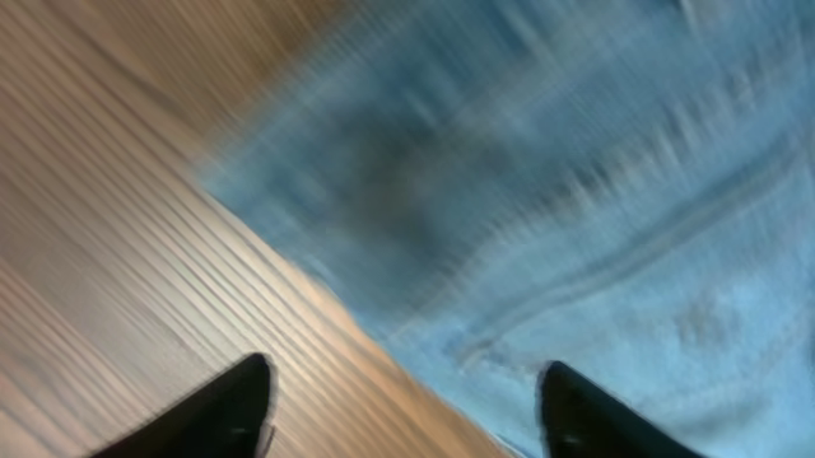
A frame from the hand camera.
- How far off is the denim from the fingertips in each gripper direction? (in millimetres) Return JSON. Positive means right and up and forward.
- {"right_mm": 51, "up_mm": 15, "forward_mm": 115}
